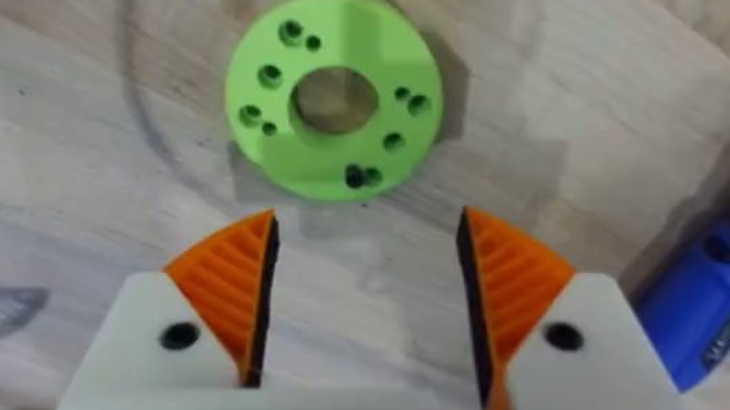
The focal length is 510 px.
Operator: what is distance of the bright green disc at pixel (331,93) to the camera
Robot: 0.223 metres, roughly.
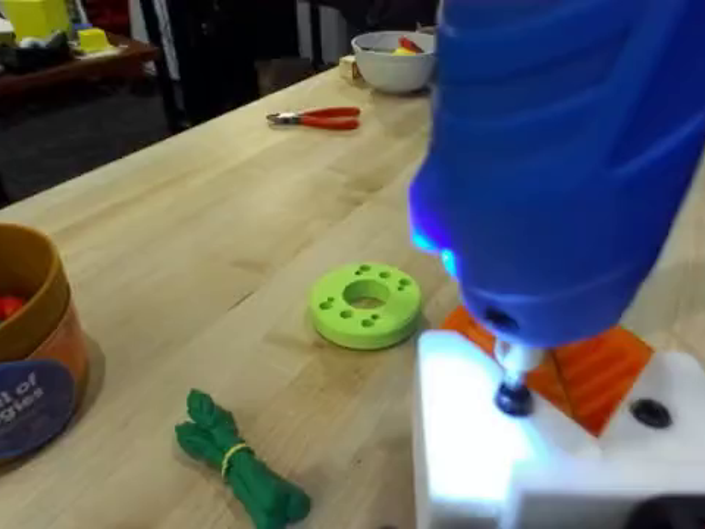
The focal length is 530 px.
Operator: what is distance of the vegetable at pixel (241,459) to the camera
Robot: 0.302 metres, roughly.
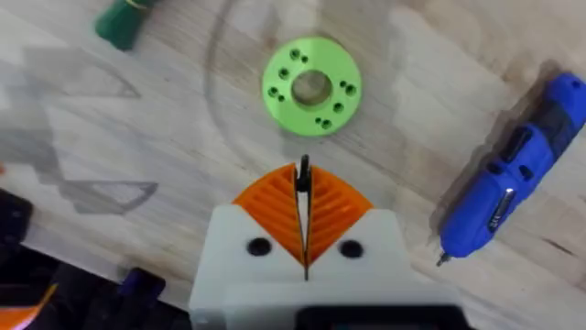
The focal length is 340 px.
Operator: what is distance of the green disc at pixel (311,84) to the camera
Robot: 0.316 metres, roughly.
